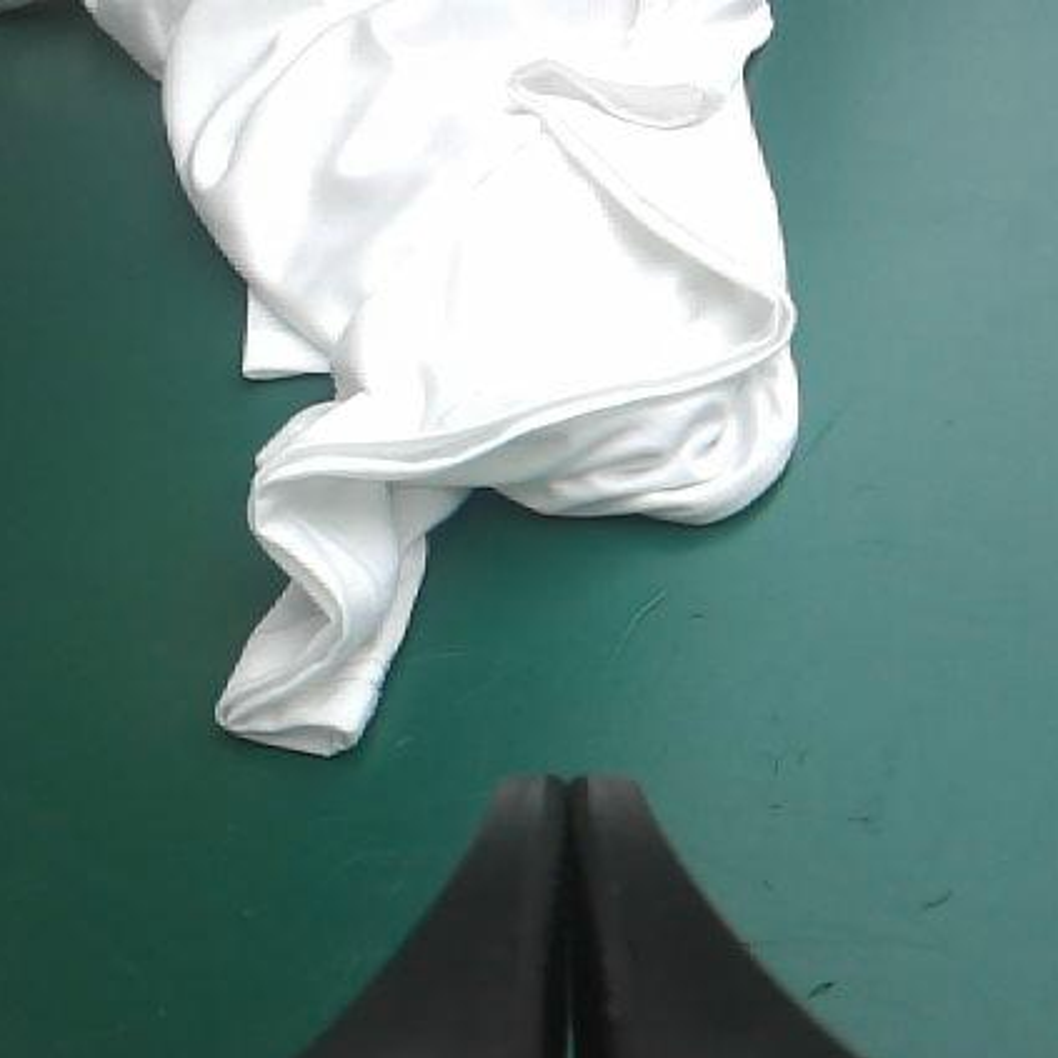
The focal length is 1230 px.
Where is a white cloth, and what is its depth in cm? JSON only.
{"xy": [488, 211], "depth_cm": 45.0}
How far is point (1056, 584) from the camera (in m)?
0.328
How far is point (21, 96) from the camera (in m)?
0.532
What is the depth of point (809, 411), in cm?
37.7
